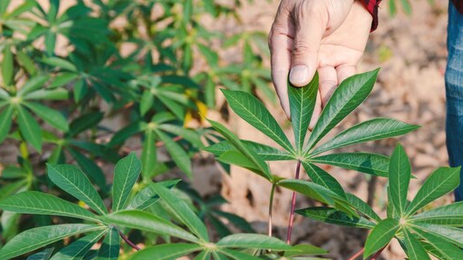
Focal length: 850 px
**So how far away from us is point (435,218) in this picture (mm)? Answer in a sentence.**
Point (435,218) sits about 918 mm away.

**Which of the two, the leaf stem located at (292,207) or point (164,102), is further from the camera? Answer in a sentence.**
Point (164,102) is further away.

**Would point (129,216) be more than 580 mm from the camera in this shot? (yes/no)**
yes

